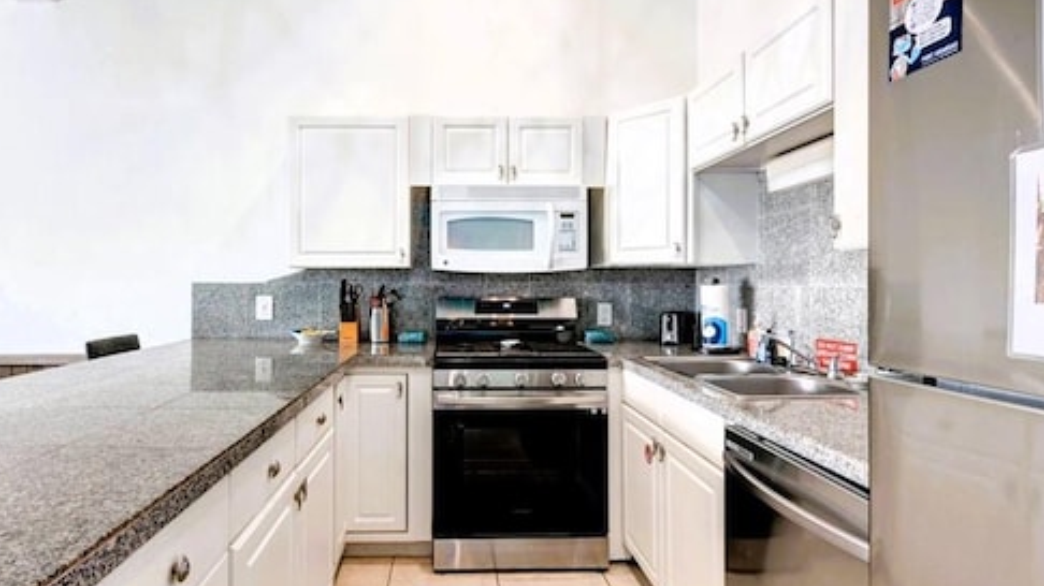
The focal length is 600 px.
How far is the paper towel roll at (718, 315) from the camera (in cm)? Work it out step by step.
Endpoints: (714, 280), (720, 350)
Real span ≈ 30.2 cm
Span in the image = √((720 − 714)² + (350 − 280)²) = 70 px
Depth = focal length × real span / span in the image = 600 × 30.2 / 70 = 258.9 cm
